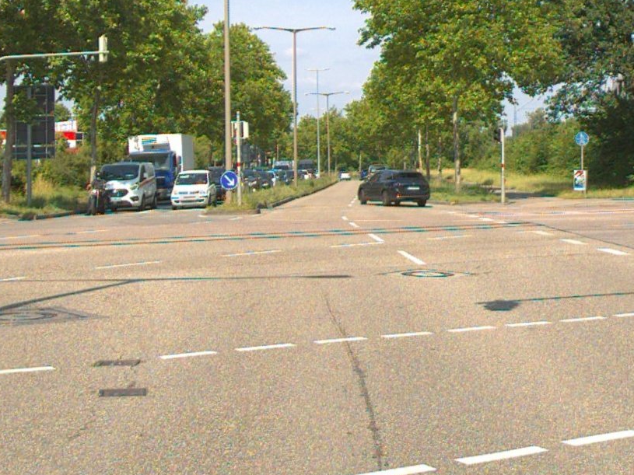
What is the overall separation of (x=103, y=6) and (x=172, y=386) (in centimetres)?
4134

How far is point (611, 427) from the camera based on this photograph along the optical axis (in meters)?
7.15

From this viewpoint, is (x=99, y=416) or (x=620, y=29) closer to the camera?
(x=99, y=416)

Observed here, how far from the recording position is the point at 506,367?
9.13 metres

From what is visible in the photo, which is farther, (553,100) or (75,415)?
(553,100)

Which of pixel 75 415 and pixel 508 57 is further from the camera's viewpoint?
pixel 508 57

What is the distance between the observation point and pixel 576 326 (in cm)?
1146

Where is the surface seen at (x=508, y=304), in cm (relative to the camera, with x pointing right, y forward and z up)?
(202, 1318, -67)

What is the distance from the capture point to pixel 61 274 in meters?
17.4

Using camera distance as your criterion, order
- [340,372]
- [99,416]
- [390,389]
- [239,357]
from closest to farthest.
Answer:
1. [99,416]
2. [390,389]
3. [340,372]
4. [239,357]

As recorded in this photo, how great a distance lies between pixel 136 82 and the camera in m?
66.9

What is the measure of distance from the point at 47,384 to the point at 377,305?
5.14m

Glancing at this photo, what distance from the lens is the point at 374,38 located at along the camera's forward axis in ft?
196

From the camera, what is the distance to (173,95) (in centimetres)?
7840

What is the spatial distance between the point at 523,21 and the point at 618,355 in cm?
5053

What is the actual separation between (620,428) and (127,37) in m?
44.5

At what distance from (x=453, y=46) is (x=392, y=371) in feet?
155

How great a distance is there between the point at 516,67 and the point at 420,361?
48480mm

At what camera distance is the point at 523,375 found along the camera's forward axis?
8.85 meters

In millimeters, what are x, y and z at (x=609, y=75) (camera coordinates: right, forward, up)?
(15091, 63676, 7956)

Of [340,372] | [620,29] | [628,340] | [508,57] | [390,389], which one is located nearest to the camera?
[390,389]

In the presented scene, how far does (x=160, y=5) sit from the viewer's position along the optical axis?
166 feet

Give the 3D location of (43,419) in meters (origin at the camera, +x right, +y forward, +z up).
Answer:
(-1.60, 7.56, -1.01)
